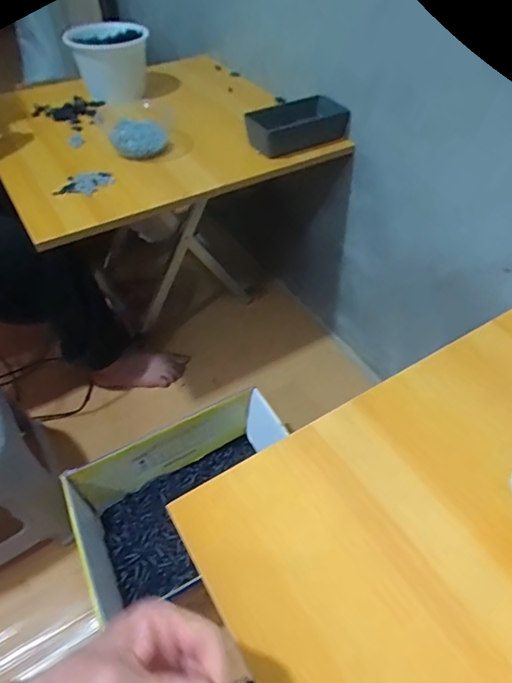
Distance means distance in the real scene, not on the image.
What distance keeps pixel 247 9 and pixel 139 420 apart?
1.064 meters

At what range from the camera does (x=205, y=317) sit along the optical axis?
1.325 metres

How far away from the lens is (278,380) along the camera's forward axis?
1.150 metres

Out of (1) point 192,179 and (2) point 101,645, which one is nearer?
(2) point 101,645

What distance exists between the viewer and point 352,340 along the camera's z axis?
3.745 feet

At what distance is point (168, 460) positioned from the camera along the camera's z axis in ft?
2.891

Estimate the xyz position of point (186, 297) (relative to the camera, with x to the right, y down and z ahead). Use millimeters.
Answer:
(-200, -127, 1321)

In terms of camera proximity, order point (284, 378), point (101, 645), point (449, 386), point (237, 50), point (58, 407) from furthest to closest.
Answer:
1. point (237, 50)
2. point (284, 378)
3. point (58, 407)
4. point (449, 386)
5. point (101, 645)

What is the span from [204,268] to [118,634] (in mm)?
1076

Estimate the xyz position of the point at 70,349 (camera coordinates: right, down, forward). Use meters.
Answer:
(-0.476, 0.021, 1.175)

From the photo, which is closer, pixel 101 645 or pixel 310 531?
pixel 101 645

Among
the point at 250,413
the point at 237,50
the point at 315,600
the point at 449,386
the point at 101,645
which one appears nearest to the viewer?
the point at 101,645

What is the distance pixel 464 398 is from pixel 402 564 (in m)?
0.199

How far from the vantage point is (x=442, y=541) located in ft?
1.276

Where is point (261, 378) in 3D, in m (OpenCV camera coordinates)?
(0.014, 0.091, 1.140)

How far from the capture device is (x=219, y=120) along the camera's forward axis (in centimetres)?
91.9

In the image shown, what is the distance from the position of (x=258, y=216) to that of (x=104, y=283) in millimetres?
500

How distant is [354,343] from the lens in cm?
113.5

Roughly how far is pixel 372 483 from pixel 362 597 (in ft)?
0.308

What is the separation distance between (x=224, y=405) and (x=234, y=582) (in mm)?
530

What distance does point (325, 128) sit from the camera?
33.29 inches

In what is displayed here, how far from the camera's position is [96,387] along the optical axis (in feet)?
3.582

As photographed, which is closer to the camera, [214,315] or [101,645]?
[101,645]
